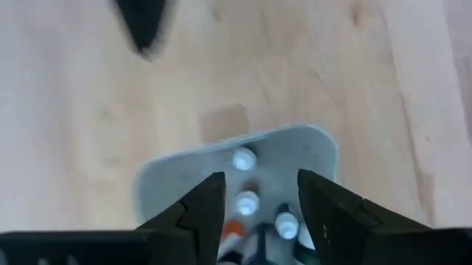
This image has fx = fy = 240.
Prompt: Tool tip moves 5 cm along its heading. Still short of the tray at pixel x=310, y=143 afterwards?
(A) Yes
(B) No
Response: A

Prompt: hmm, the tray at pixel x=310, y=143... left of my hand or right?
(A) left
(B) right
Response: B

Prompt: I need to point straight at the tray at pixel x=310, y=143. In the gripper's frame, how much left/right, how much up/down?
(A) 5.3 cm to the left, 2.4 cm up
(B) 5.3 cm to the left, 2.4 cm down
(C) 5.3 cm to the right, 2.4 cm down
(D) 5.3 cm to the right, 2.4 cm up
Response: C

